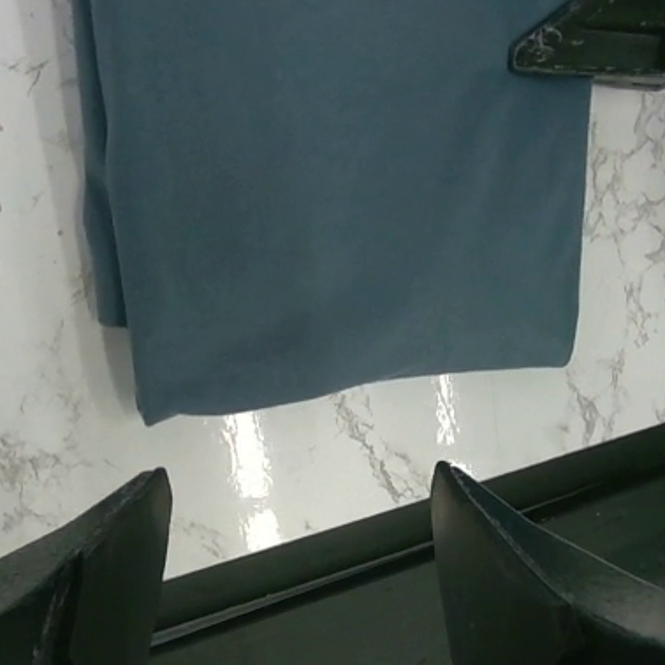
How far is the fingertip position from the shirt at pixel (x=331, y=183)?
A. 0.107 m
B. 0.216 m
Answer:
B
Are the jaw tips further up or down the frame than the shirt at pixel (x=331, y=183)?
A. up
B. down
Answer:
B
